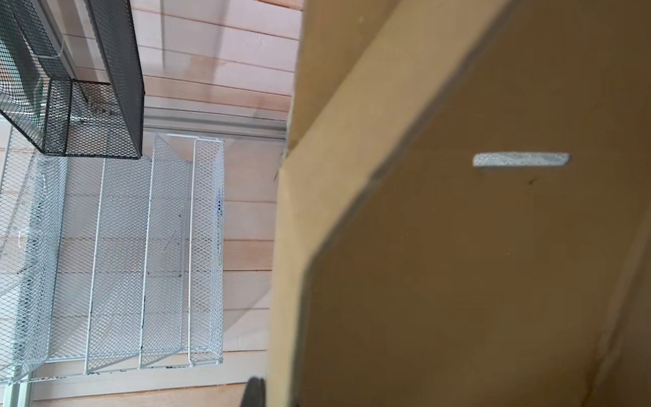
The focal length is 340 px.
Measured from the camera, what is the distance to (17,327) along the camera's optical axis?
1.320ft

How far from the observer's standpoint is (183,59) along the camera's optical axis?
0.498m

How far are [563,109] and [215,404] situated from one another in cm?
63.3

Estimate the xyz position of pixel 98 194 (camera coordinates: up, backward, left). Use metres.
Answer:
(0.014, -0.538, 0.398)

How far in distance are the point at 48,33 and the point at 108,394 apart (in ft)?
1.678

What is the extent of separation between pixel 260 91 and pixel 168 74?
0.159 metres

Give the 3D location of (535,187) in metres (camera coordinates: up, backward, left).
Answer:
(0.007, -0.168, -0.090)

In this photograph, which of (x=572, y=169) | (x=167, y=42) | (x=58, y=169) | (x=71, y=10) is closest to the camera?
(x=572, y=169)

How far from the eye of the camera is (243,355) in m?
0.615

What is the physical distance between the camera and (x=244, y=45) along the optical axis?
0.490 meters

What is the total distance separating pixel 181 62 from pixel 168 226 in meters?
0.261

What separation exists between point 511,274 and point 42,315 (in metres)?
0.599

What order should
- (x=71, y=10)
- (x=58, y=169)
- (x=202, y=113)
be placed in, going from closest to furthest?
(x=71, y=10)
(x=58, y=169)
(x=202, y=113)

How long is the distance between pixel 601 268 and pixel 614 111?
77mm

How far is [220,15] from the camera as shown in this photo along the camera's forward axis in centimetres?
43.4

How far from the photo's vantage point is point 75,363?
500 mm

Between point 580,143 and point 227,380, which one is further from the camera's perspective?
point 227,380

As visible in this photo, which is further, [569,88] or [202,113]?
[202,113]

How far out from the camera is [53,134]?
0.410 meters

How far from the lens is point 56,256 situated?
490 millimetres

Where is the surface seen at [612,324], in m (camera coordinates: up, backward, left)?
(-0.060, -0.209, -0.150)

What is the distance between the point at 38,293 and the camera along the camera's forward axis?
45.0 centimetres
